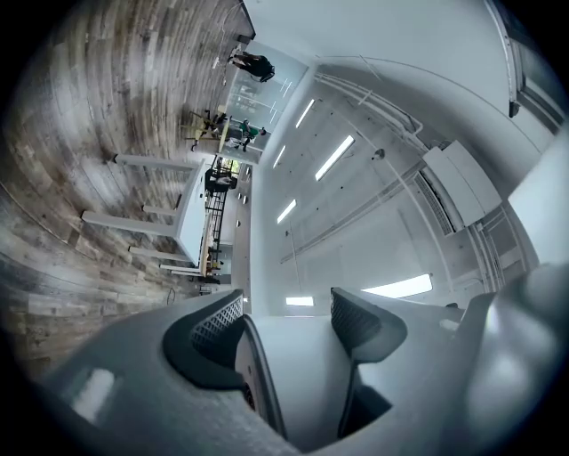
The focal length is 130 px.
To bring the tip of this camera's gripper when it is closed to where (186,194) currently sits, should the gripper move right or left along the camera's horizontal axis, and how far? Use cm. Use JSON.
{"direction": "left", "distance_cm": 53.8}

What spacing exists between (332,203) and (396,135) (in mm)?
2026

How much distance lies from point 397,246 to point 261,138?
21.350 feet

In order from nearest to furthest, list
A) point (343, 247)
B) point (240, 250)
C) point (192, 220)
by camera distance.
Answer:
1. point (192, 220)
2. point (343, 247)
3. point (240, 250)

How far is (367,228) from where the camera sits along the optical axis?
222.6cm

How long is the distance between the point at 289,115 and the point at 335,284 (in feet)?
19.944

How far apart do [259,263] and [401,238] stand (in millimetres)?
4122

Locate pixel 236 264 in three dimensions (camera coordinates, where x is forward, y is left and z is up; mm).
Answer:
(5373, 2054, -1634)

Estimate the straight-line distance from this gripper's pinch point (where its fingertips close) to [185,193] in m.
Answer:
0.784

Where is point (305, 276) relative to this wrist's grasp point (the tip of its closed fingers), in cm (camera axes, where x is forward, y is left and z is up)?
(352.3, -55.2, -136.5)

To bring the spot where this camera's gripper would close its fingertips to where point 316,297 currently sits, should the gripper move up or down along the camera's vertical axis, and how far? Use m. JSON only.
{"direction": "down", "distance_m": 1.707}

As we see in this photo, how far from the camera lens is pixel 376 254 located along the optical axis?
199.6 cm

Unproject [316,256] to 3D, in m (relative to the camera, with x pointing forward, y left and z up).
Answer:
(3.394, -0.793, -0.797)

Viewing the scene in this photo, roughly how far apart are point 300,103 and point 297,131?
1186 millimetres

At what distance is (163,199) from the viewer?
1.501 meters

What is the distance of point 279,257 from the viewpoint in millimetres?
5030

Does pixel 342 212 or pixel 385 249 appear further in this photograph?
pixel 342 212

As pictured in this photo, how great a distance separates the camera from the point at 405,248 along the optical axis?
5.163ft

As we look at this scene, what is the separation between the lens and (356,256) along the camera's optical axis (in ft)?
7.750

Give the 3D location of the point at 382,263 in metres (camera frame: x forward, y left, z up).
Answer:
(1.870, -1.582, -0.601)

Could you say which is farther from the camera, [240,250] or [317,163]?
[240,250]

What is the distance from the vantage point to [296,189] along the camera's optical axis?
513.7cm

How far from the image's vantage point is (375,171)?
2.270 m

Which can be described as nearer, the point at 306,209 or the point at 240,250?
the point at 306,209

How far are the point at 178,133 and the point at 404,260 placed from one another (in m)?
3.772

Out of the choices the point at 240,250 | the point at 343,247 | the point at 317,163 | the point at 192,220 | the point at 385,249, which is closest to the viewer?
the point at 192,220

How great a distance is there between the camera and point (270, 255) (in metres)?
4.909
